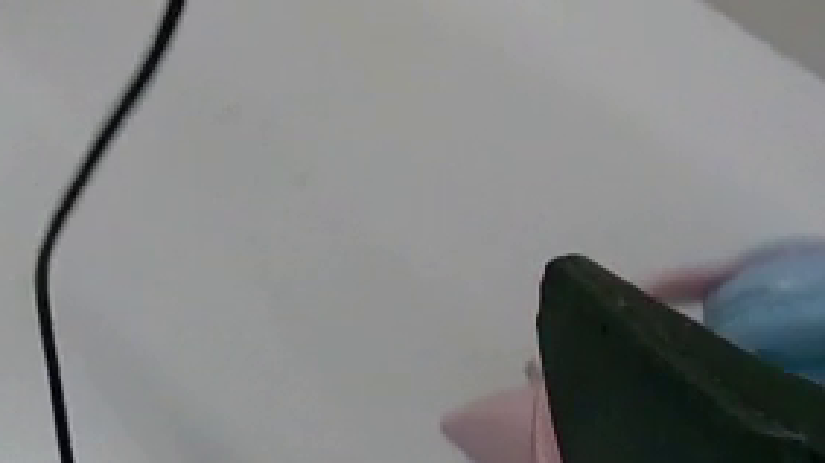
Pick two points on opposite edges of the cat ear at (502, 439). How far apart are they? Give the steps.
Physical span ≈ 3.8 cm
Edge pixels: (449, 438), (531, 441)
Span in the image = sqrt((531 - 449)^2 + (441 - 438)^2) = 82 px
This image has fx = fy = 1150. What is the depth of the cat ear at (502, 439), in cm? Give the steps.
Depth = focal length * physical span / span in the image = 1150 * 3.8 / 82 = 53.3 cm
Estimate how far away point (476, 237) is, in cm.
61.7
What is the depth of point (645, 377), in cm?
10.9
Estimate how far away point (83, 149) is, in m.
0.651
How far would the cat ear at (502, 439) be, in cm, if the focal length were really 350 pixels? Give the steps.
Depth = focal length * physical span / span in the image = 350 * 3.8 / 82 = 16.2 cm
